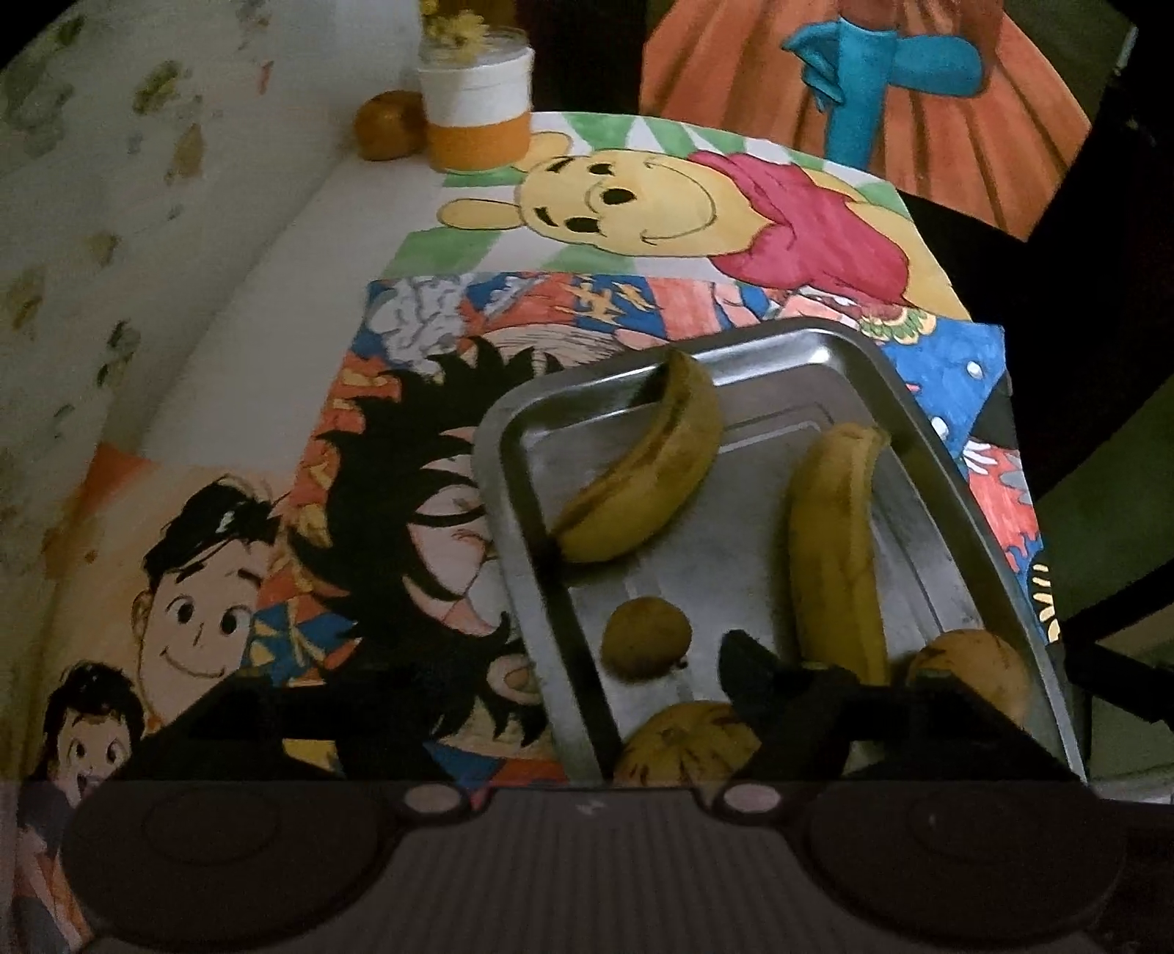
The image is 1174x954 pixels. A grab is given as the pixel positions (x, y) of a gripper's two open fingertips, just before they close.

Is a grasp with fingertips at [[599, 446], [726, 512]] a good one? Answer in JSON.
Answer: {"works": true}

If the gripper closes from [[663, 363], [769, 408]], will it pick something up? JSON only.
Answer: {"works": false, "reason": "off_balance"}

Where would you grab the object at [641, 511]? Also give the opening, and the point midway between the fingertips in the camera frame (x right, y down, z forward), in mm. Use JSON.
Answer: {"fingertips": [[604, 450], [721, 509]], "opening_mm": 54, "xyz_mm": [29, -12, 219]}

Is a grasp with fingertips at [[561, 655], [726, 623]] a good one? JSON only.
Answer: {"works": false, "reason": "blocked"}

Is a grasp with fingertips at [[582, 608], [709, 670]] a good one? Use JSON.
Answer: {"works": true}

